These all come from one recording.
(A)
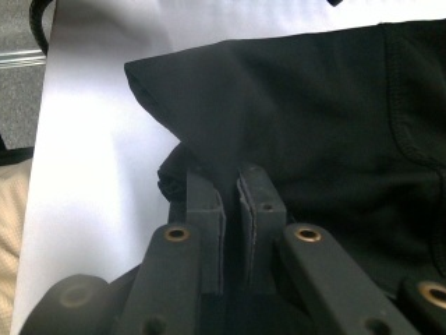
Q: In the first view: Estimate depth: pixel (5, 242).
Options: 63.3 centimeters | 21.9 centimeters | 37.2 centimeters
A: 21.9 centimeters
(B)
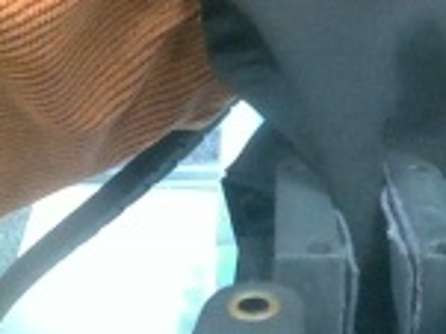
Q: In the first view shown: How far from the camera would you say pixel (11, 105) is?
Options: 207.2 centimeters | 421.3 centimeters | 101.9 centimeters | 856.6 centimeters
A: 101.9 centimeters
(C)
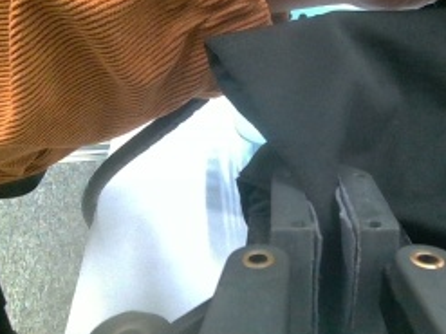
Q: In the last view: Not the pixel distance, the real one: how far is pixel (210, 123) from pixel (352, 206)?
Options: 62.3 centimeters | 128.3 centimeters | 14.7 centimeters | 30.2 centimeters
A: 30.2 centimeters
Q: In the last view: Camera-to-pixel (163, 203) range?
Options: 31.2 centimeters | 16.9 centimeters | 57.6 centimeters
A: 31.2 centimeters
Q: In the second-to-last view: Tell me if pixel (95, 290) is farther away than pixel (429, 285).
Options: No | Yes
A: Yes
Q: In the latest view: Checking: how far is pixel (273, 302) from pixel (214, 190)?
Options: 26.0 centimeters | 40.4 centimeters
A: 26.0 centimeters
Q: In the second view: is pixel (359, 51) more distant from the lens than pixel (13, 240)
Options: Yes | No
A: No
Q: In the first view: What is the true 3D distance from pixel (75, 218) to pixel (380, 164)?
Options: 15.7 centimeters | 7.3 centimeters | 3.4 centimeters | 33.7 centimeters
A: 15.7 centimeters
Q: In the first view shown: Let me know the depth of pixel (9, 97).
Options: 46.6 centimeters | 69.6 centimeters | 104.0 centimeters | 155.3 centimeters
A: 104.0 centimeters
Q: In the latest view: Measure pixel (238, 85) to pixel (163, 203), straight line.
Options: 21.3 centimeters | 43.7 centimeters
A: 21.3 centimeters
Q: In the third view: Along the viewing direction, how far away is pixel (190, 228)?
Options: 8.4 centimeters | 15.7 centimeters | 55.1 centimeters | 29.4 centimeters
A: 29.4 centimeters
